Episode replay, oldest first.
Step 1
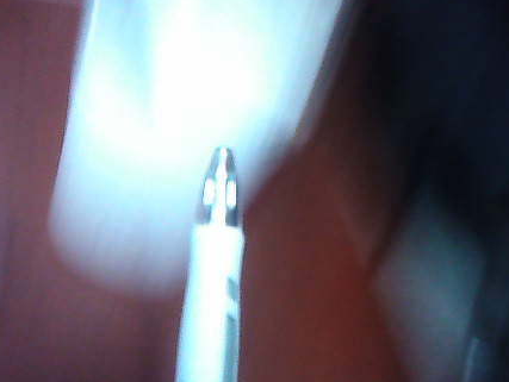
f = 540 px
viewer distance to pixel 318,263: 11.4 in
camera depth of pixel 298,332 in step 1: 10.3 in
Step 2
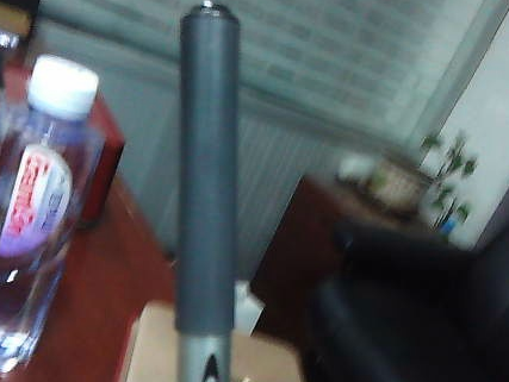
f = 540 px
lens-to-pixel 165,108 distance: 53.7 in
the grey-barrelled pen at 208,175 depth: 3.5 in
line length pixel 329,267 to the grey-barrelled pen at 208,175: 53.1 in
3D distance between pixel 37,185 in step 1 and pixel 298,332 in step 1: 5.6 in
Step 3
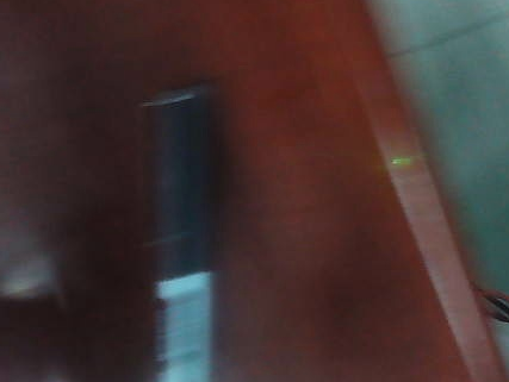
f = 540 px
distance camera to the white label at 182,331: 6.8 in
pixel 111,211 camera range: 6.7 in
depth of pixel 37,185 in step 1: 9.7 in
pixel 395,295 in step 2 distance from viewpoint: 51.9 in
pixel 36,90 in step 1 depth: 10.7 in
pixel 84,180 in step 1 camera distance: 10.2 in
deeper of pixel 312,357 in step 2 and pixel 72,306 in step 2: pixel 312,357 in step 2
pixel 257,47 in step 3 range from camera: 7.3 in
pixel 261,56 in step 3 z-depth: 7.3 in
